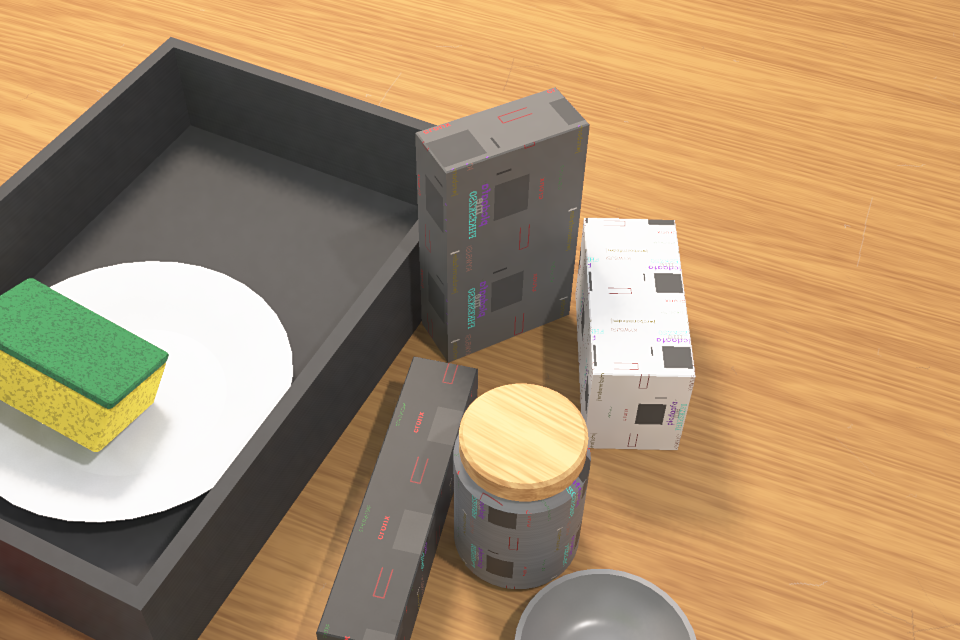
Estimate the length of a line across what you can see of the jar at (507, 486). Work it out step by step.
Physical span ~ 6.7 cm
Opposite edges: (454, 486), (586, 486)
Apparent span = 586 - 454 = 132 px
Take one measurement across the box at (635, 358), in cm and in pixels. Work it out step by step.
Physical span ~ 14.3 cm
Opposite edges: (629, 219), (640, 448)
Apparent span = sqrt((640 - 629)**2 + (448 - 219)**2) = 229 px
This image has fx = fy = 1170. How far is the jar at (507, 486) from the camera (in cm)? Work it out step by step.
Depth = focal length * physical span / apparent span = 1170 * 6.7 / 132 = 59.4 cm
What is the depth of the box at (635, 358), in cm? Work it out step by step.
Depth = focal length * physical span / apparent span = 1170 * 14.3 / 229 = 73.1 cm
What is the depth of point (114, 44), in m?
0.972
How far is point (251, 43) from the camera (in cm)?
97.6
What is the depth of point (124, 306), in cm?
76.3
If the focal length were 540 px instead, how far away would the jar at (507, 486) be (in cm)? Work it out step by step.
Depth = focal length * physical span / apparent span = 540 * 6.7 / 132 = 27.4 cm
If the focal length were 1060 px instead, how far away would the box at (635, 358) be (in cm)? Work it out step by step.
Depth = focal length * physical span / apparent span = 1060 * 14.3 / 229 = 66.2 cm
